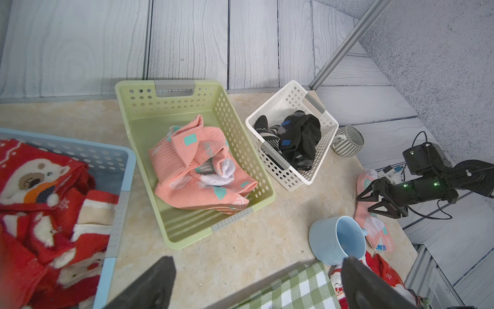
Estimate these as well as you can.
Input: Quick one: left or right to back the gripper off from the green basket at [153, 111]?
Output: Right.
Input: Should the blue mug be moved right or left so that it lands in the horizontal middle of the photo?
Output: Left.
Input: For the blue mug to end up at the blue basket at [110, 160], does it shift right or left?
Output: Left.
Input: up or down in the image to move the gripper toward the green basket at [153, 111]?
Output: Up.
Input: To get to the green basket at [153, 111], does the blue basket at [110, 160] need to travel up or down in the frame?
Output: Up.
Input: Starting from the blue basket at [110, 160], which way in the image do you go to reach the blue mug: up or down?
Output: Down.
